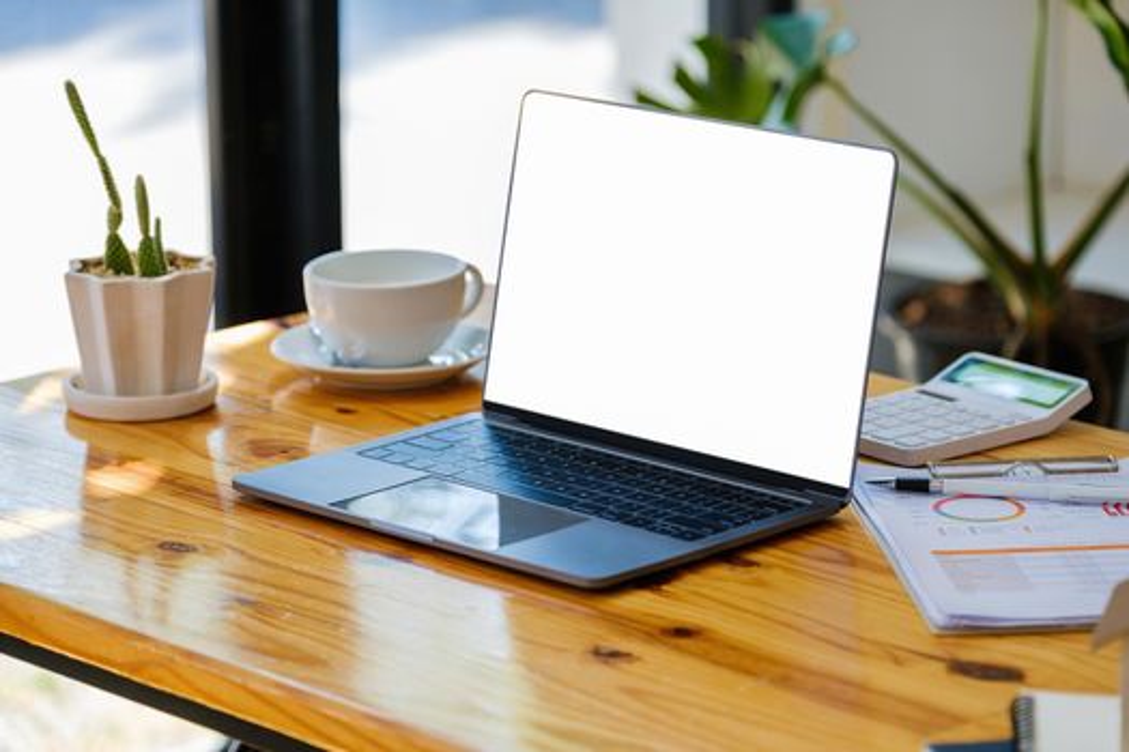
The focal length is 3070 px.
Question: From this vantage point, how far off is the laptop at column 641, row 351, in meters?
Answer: around 1.871 m

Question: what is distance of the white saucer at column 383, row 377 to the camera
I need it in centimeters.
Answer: around 203.6 cm

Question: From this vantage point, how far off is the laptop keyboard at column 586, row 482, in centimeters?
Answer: around 182.1 cm

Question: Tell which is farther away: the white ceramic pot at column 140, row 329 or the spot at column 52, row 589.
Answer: the white ceramic pot at column 140, row 329

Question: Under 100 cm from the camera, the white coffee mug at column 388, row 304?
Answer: no

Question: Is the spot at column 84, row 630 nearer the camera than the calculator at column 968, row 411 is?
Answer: yes

